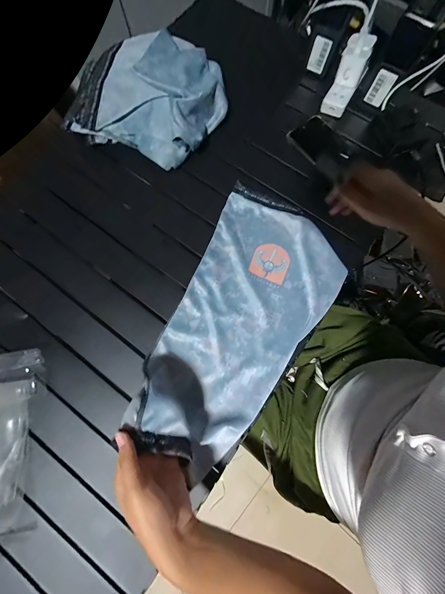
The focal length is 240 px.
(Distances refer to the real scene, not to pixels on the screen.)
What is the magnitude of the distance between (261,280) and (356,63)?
1.319 feet

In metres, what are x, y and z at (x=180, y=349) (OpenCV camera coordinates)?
(-0.063, 0.079, 0.357)

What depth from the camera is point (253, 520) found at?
66.7 cm

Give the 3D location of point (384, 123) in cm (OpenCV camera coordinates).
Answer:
(28.5, -30.4, 41.8)

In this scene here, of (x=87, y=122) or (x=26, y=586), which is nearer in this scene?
(x=26, y=586)

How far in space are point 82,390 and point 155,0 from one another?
178.8 centimetres

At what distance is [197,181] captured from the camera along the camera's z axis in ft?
1.39

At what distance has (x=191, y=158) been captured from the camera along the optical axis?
1.422 ft

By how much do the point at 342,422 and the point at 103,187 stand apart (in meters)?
0.52

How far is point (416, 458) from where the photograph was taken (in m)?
0.19

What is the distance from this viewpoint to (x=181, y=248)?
39.9 centimetres

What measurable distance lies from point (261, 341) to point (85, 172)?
420 mm

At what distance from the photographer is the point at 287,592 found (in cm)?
24.7

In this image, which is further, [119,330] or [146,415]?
[119,330]

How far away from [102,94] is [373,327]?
0.61 meters

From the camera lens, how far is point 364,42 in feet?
1.30

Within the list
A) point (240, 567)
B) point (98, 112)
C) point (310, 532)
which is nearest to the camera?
point (240, 567)

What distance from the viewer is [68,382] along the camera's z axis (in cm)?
35.0

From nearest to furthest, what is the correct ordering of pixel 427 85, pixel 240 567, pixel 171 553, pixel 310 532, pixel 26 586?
pixel 171 553 < pixel 240 567 < pixel 26 586 < pixel 310 532 < pixel 427 85

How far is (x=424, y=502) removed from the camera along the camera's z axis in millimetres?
174

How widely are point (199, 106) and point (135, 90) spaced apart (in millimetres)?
111

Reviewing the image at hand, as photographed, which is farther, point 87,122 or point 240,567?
point 87,122

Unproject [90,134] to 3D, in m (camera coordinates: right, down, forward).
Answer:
(-0.226, -0.279, 0.408)
